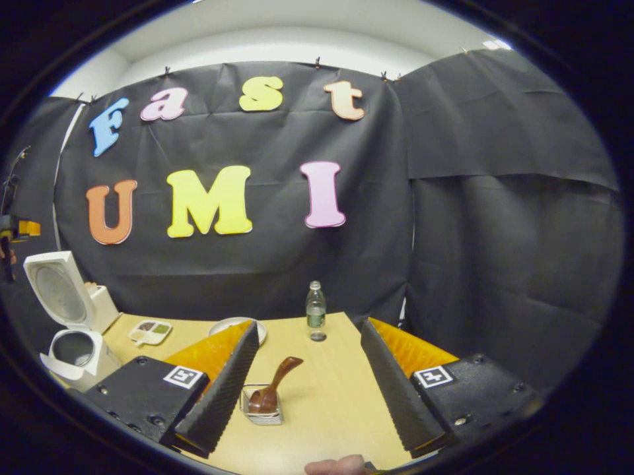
The camera is separated from the small divided dish at (x=149, y=331) by 0.505 m.
The camera is separated from the point at (x=211, y=118) by 0.696 m.
The camera is separated from the point at (x=191, y=312) by 0.726 m.
The camera is separated from the point at (x=306, y=212) by 0.836 m.
